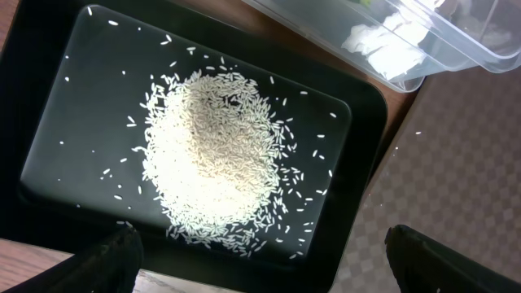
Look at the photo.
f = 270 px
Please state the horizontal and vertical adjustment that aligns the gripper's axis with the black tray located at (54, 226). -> left by 6.2 inches; down by 2.8 inches
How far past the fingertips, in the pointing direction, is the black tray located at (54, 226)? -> 3.2 inches
